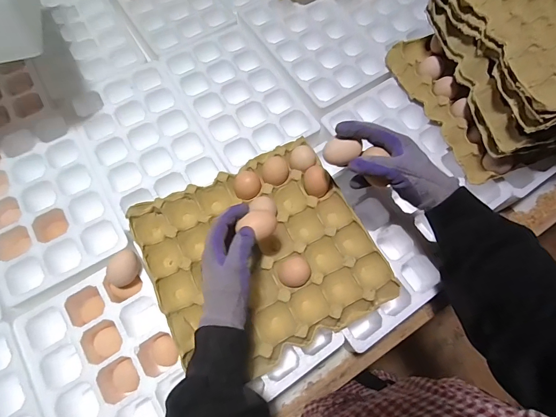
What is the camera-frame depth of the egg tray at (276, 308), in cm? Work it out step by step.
Opposite edges: (160, 310), (364, 226)
Actual size parallel to the image plane ≈ 31.0 cm
Size in the image = √((364 − 160)² + (310 − 226)²) = 221 px
Focal length ≈ 340 px
Depth = focal length × actual size ÷ size in the image = 340 × 31.0 ÷ 221 = 47.7 cm
